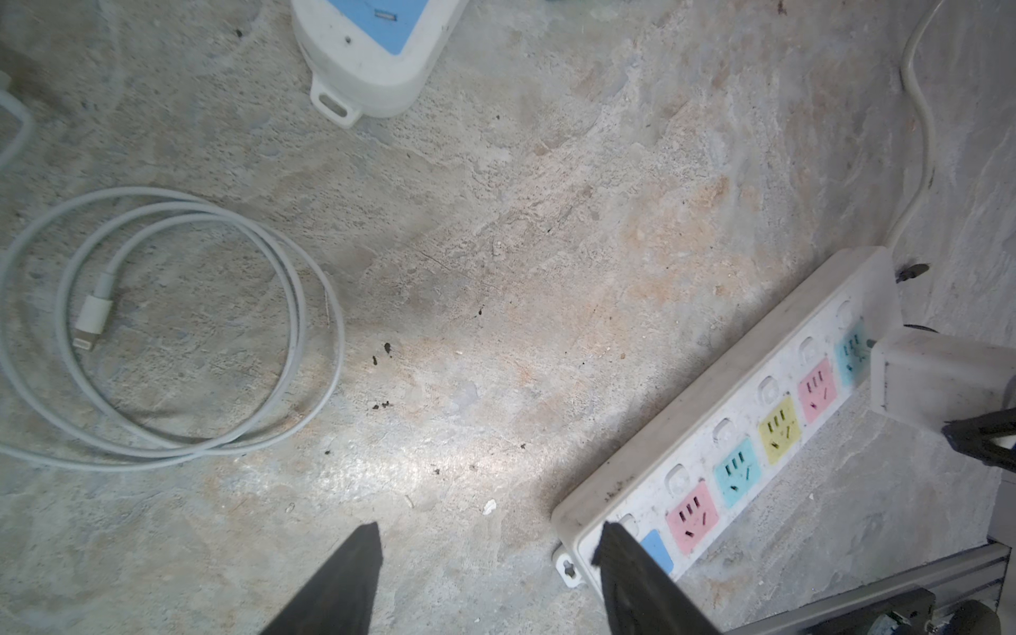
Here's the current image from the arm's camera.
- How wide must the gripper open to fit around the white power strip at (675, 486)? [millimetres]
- The width of the white power strip at (675, 486) is 85 mm.
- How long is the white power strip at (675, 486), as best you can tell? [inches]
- The longest visible dimension of the white power strip at (675, 486) is 12.1 in.
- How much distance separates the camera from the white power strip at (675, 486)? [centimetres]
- In this image, the depth of the white power strip at (675, 486) is roughly 21.0 cm.
